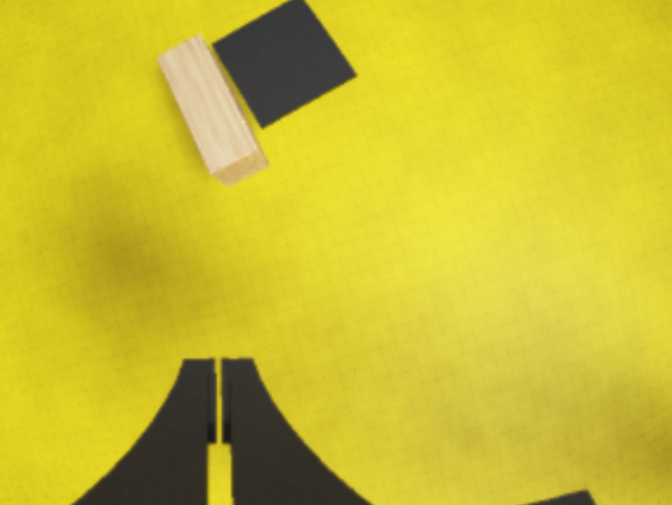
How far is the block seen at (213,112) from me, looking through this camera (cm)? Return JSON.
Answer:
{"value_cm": 32.9}
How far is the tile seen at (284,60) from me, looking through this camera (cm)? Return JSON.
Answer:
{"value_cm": 37.3}
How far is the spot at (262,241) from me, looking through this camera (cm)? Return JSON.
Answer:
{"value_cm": 37.4}
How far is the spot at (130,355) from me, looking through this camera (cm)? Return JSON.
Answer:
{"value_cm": 37.3}
